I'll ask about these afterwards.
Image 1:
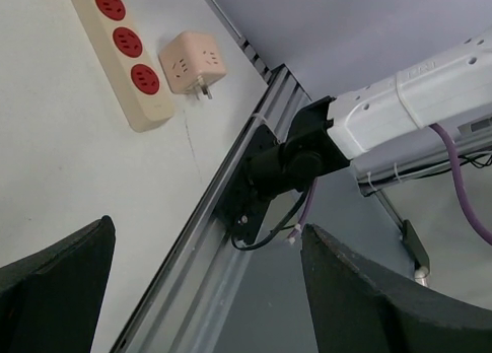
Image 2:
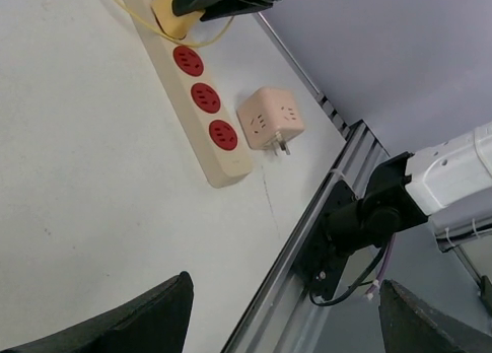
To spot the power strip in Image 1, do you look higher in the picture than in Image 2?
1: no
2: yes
2

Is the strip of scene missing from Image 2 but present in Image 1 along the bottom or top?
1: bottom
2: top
1

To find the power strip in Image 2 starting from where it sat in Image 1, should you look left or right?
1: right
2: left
1

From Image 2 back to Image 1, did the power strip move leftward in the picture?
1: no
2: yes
2

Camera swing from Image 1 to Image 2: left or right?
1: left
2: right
1

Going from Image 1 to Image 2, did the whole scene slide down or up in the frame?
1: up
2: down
2

